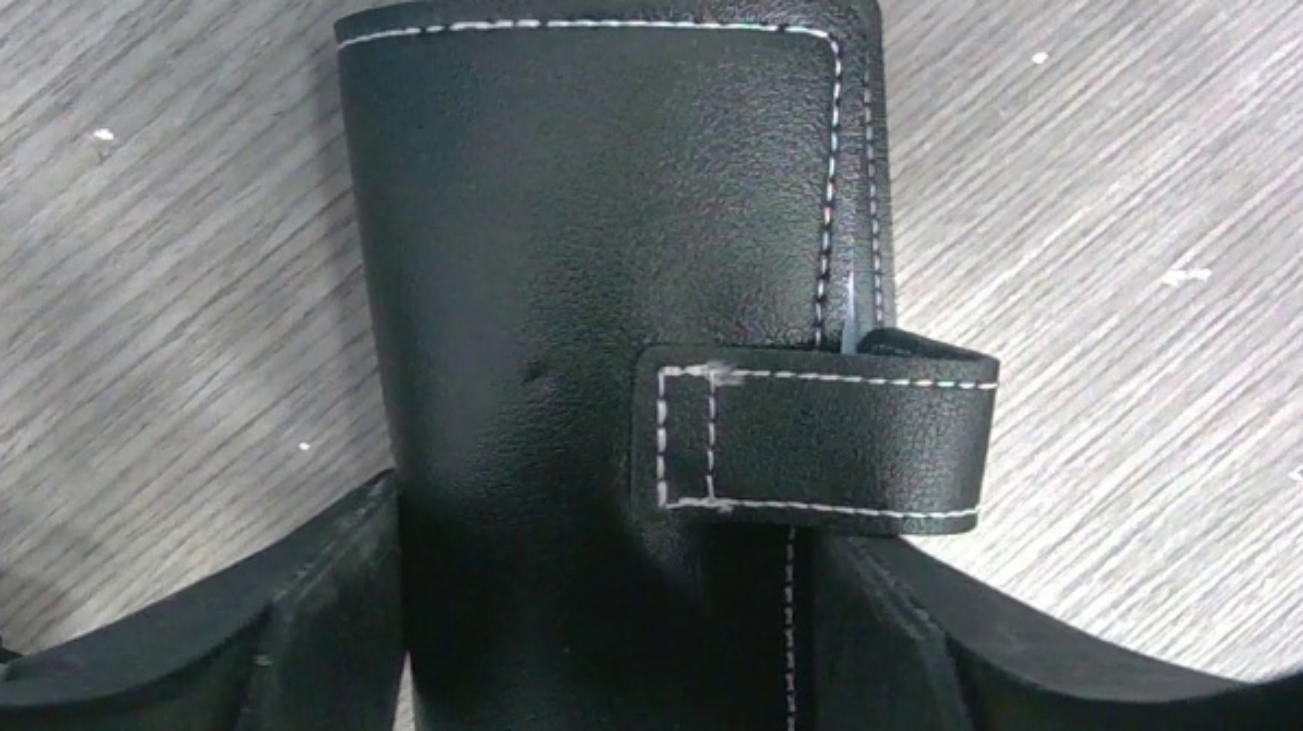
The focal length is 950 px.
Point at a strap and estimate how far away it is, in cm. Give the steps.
Location: (830, 439)
Opposite edges: (636, 432), (987, 432)
Size in pixels = 987 − 636 = 351 px
Physical size ≈ 4.1 cm
Depth = focal length × physical size ÷ size in pixels = 950 × 4.1 ÷ 351 = 11.1 cm
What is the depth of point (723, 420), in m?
0.112
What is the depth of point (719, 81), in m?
0.108
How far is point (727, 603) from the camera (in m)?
0.121
